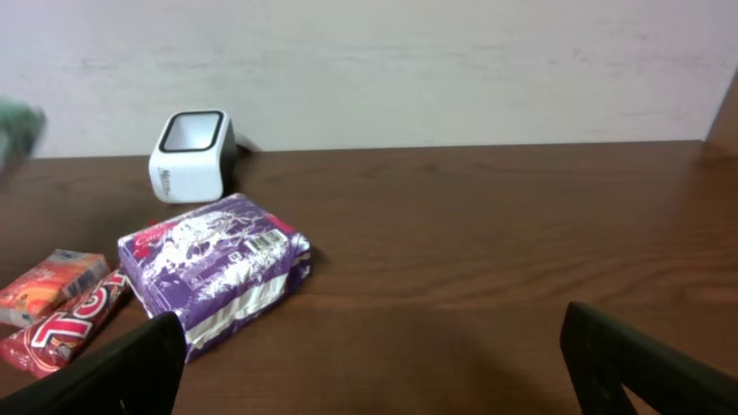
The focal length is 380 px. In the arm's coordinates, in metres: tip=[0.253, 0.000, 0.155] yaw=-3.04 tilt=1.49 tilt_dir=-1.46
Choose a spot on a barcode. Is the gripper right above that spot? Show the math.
Barcode: pixel (270, 238)
Going straight down, the gripper lands: below the picture
Gap right in the picture ≈ -0.085 m
Gap up in the picture ≈ 0.192 m
Picture right, in the arm's axes = (cos(yaw), sin(yaw)) = (cos(-3.04), sin(-3.04)) = (-0.995, -0.101)
Picture up, in the arm's axes = (-sin(yaw), cos(yaw)) = (0.101, -0.995)
Move = gap right × picture right + gap up × picture up = -0.085 × (-0.995, -0.101) + 0.192 × (0.101, -0.995) = (0.104, -0.182) m
Target = tip + move = (0.253, 0.000) + (0.104, -0.182) = (0.357, -0.182) m
Length of the move = √(0.104² + (-0.182)²) = 0.210 m
Lined up (within 0.02 m)? 0.210 ≥ 0.02, so no
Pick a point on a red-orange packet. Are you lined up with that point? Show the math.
Red-orange packet: pixel (42, 347)
Going straight down, the gripper lands: below the picture
Gap right in the picture ≈ -0.241 m
Gap up in the picture ≈ 0.116 m
Picture right, in the arm's axes = (cos(yaw), sin(yaw)) = (cos(-3.04), sin(-3.04)) = (-0.995, -0.101)
Picture up, in the arm's axes = (-sin(yaw), cos(yaw)) = (0.101, -0.995)
Move = gap right × picture right + gap up × picture up = -0.241 × (-0.995, -0.101) + 0.116 × (0.101, -0.995) = (0.252, -0.091) m
Target = tip + move = (0.253, 0.000) + (0.252, -0.091) = (0.505, -0.091) m
Length of the move = √(0.252² + (-0.091)²) = 0.268 m
Lined up (within 0.02 m)? 0.268 ≥ 0.02, so no
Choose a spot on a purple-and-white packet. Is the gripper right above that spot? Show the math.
Purple-and-white packet: pixel (216, 263)
Going straight down, the gripper lands: below the picture
Gap right in the picture ≈ -0.118 m
Gap up in the picture ≈ 0.157 m
Picture right, in the arm's axes = (cos(yaw), sin(yaw)) = (cos(-3.04), sin(-3.04)) = (-0.995, -0.101)
Picture up, in the arm's axes = (-sin(yaw), cos(yaw)) = (0.101, -0.995)
Move = gap right × picture right + gap up × picture up = -0.118 × (-0.995, -0.101) + 0.157 × (0.101, -0.995) = (0.133, -0.144) m
Target = tip + move = (0.253, 0.000) + (0.133, -0.144) = (0.386, -0.144) m
Length of the move = √(0.133² + (-0.144)²) = 0.196 m
Lined up (within 0.02 m)? 0.196 ≥ 0.02, so no
